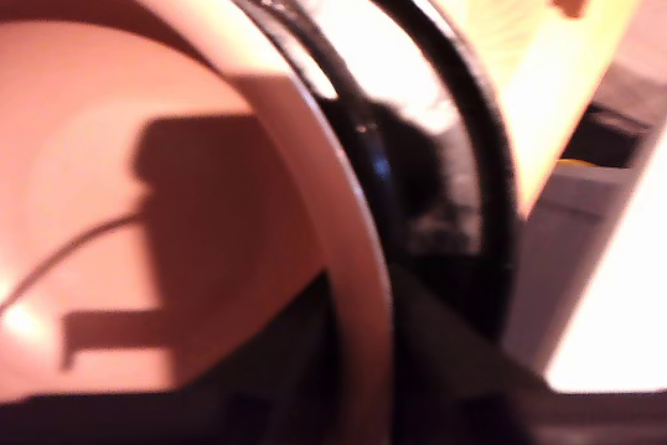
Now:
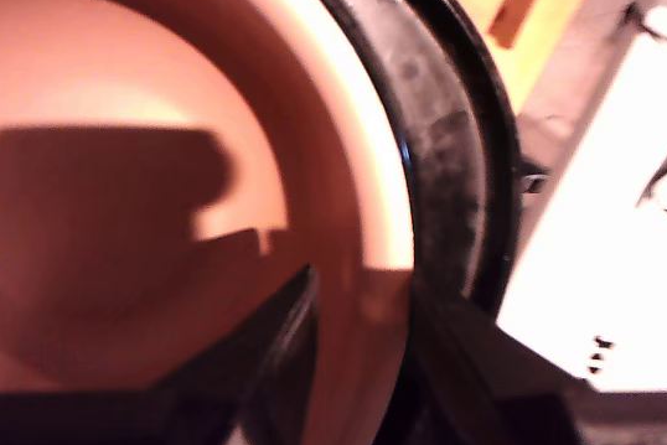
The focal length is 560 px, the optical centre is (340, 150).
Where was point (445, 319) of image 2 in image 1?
on the gripper
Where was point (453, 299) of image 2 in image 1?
on the gripper
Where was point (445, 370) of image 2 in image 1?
on the gripper
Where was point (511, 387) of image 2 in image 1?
on the gripper
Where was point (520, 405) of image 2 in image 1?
on the gripper
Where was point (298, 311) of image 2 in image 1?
on the gripper
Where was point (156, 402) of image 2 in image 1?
on the gripper
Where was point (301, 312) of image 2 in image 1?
on the gripper
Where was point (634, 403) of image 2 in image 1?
on the gripper
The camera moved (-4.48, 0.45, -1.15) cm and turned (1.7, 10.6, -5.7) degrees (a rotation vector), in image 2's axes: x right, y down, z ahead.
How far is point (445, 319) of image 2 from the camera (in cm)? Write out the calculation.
In image 1: it moves with the camera, so can't triangulate
Depth ≈ 10.0 cm
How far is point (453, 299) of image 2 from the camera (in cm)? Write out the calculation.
In image 1: it moves with the camera, so can't triangulate
Depth ≈ 10.8 cm
